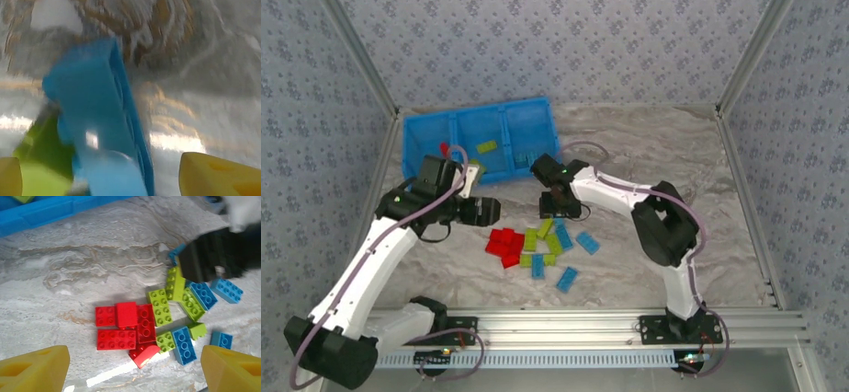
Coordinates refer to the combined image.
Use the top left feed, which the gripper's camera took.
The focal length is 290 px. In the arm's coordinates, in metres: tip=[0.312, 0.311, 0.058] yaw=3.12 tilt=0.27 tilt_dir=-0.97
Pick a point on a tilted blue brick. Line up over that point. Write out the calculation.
Tilted blue brick: at (99, 125)
Going straight down, the gripper lands at: (101, 163)
Error right in the picture ≈ 0.000 m
Error up in the picture ≈ 0.014 m
Picture right, in the arm's axes = (cos(yaw), sin(yaw)) = (cos(3.12), sin(3.12)) = (-1.000, 0.022)
Picture up, in the arm's axes = (-sin(yaw), cos(yaw)) = (-0.022, -1.000)
Move = error right × picture right + error up × picture up = 0.000 × (-1.000, 0.022) + 0.014 × (-0.022, -1.000) = (0.000, -0.014) m
Goal = tip + move = (0.312, 0.311) + (0.000, -0.014) = (0.312, 0.297) m
Distance to move = √(0.000² + (-0.014)²) = 0.014 m
Lined up to begin with (within 0.02 m)? 0.014 < 0.02, so yes
